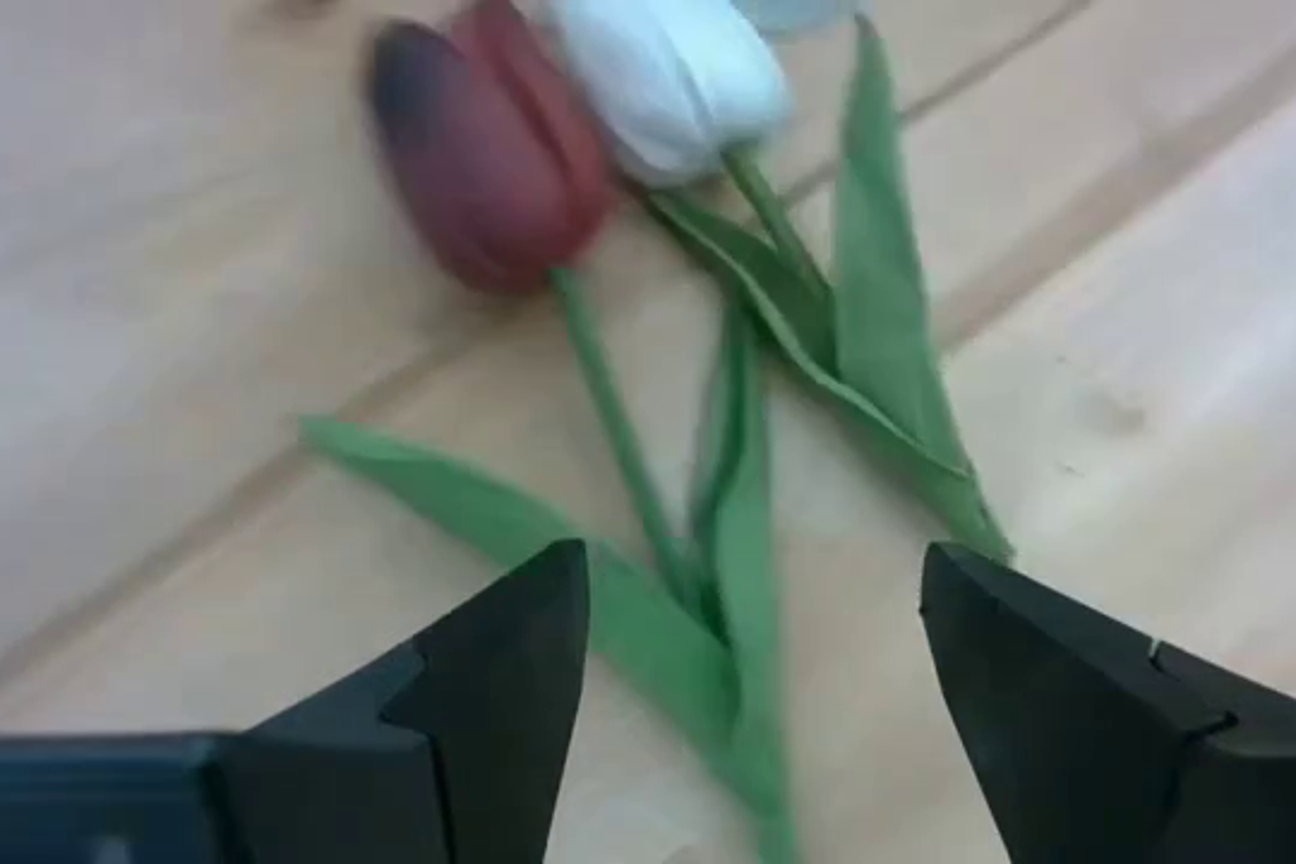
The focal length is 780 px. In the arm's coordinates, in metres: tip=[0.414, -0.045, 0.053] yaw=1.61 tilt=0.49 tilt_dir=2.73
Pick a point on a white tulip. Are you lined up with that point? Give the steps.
White tulip: at (673, 63)
Spot straight below the gripper: (703, 559)
Offset right in the image ≈ -0.010 m
Offset up in the image ≈ 0.084 m
Image right, in the arm's axes = (cos(yaw), sin(yaw)) = (cos(1.61), sin(1.61)) = (-0.039, 0.999)
Image up, in the arm's axes = (-sin(yaw), cos(yaw)) = (-0.999, -0.039)
Move = offset right × image right + offset up × image up = -0.010 × (-0.039, 0.999) + 0.084 × (-0.999, -0.039) = (-0.084, -0.013) m
Goal = tip + move = (0.414, -0.045) + (-0.084, -0.013) = (0.330, -0.058) m
Length of the move = √((-0.084)² + (-0.013)²) = 0.085 m
Lined up (within 0.02 m)? 0.085 ≥ 0.02, so no
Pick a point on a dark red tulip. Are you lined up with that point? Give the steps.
Dark red tulip: at (486, 130)
Spot straight below the gripper: (703, 559)
Offset right in the image ≈ -0.040 m
Offset up in the image ≈ 0.071 m
Image right, in the arm's axes = (cos(yaw), sin(yaw)) = (cos(1.61), sin(1.61)) = (-0.039, 0.999)
Image up, in the arm's axes = (-sin(yaw), cos(yaw)) = (-0.999, -0.039)
Move = offset right × image right + offset up × image up = -0.040 × (-0.039, 0.999) + 0.071 × (-0.999, -0.039) = (-0.069, -0.043) m
Goal = tip + move = (0.414, -0.045) + (-0.069, -0.043) = (0.345, -0.088) m
Length of the move = √((-0.069)² + (-0.043)²) = 0.081 m
Lined up (within 0.02 m)? 0.081 ≥ 0.02, so no
